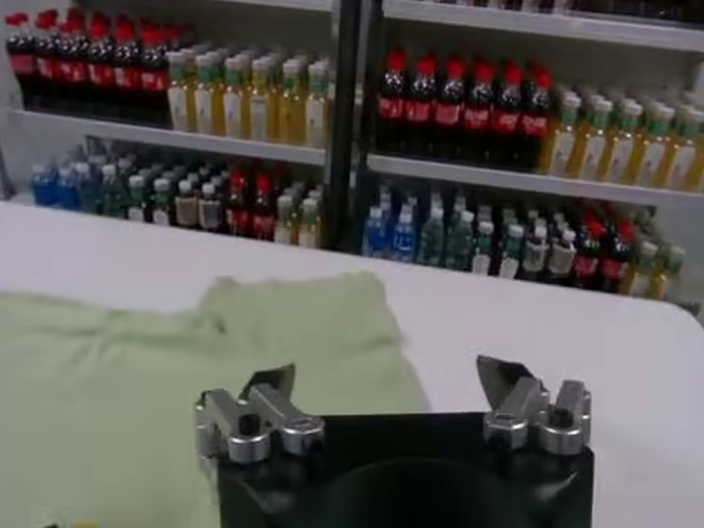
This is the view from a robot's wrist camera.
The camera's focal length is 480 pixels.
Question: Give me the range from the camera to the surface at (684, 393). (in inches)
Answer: 14.7 in

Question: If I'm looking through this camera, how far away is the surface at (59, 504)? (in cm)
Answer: 26.0 cm

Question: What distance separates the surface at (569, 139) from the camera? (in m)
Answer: 1.144 m

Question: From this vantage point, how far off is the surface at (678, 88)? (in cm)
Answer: 135.7 cm

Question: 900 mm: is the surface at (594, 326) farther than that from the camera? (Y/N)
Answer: N

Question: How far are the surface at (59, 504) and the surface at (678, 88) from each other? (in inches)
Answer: 67.1 in

